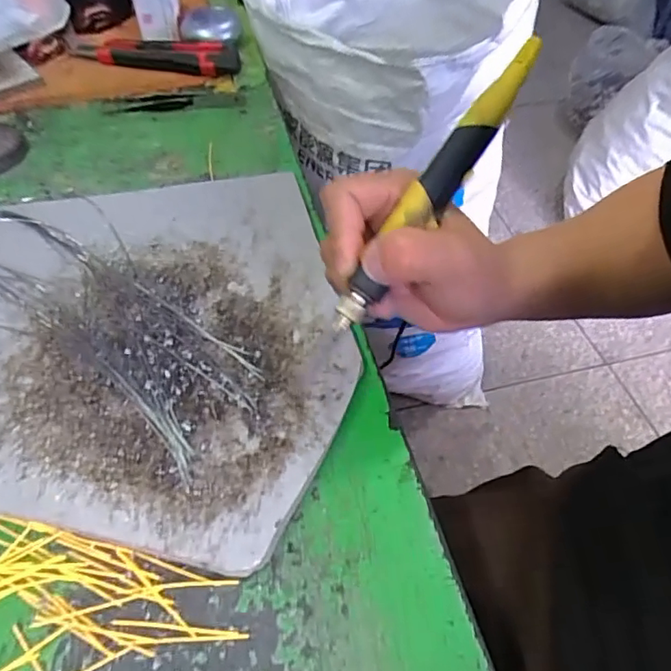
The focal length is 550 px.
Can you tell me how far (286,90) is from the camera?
0.563m

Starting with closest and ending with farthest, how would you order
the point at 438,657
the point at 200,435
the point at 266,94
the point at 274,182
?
the point at 438,657, the point at 200,435, the point at 274,182, the point at 266,94

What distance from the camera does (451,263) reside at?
0.237 m

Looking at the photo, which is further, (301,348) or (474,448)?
(474,448)

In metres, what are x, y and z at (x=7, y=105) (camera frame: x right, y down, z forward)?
(-0.298, -0.208, 0.497)

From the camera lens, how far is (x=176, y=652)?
22.5 cm

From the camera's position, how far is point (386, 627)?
233 mm

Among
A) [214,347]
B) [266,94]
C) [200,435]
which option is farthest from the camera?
[266,94]

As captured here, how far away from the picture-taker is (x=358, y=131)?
0.527 meters

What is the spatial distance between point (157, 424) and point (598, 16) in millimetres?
2712

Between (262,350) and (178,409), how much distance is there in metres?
0.056

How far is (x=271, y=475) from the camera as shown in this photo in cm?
26.4

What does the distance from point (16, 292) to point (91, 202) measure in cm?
9.4

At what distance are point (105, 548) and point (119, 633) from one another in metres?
0.038

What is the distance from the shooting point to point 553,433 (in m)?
1.085

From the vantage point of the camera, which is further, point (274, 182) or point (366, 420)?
point (274, 182)

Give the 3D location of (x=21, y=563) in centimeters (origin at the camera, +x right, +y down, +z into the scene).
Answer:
(-14.0, 10.2, 24.4)

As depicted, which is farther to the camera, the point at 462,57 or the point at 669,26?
the point at 669,26

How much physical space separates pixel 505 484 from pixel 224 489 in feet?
0.838

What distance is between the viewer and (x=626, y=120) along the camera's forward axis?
1.299 m

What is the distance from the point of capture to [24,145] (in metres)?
0.460

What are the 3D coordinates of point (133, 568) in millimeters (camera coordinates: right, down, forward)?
(-91, 104, 245)

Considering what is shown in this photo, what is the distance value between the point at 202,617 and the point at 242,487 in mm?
56
